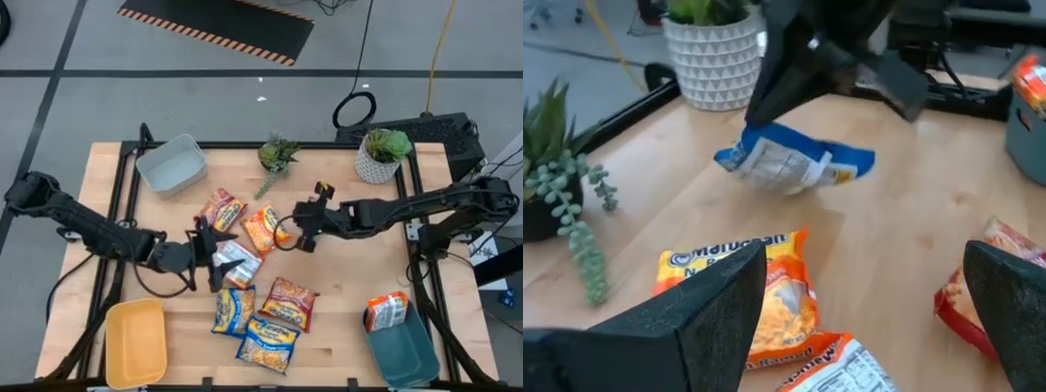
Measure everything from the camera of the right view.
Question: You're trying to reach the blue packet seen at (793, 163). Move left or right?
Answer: left

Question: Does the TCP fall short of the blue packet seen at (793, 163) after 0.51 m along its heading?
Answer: no

